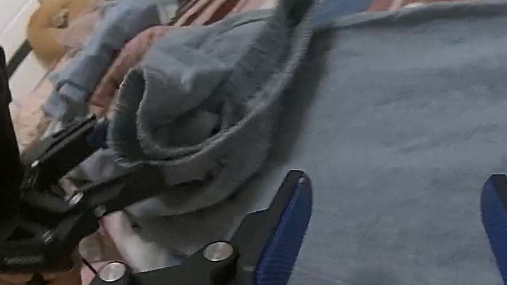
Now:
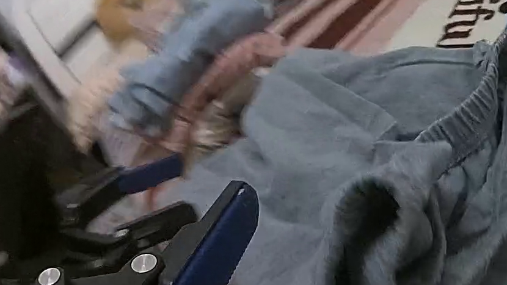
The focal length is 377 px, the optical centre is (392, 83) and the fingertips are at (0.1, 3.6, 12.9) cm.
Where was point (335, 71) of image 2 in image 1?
[191, 38]
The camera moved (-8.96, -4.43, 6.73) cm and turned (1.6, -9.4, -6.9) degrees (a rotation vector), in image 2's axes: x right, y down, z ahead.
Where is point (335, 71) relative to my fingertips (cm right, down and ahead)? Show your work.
In image 1: (191, 38)
Lens distortion: too large to triangulate
Depth ≈ 29.2 cm
Right of the camera = (x - centre x) × depth / focal length = (335 - 392) × 29.2 / 377 = -4.4 cm
Down from the camera = (y - centre y) × depth / focal length = (71 - 83) × 29.2 / 377 = -0.9 cm
Offset = (right, down, depth) - fingertips = (-4.4, -0.9, 29.2) - (0.1, 3.6, 12.9) = (-4.5, -4.5, 16.3) cm
Would closing now pinch that exact spot? no
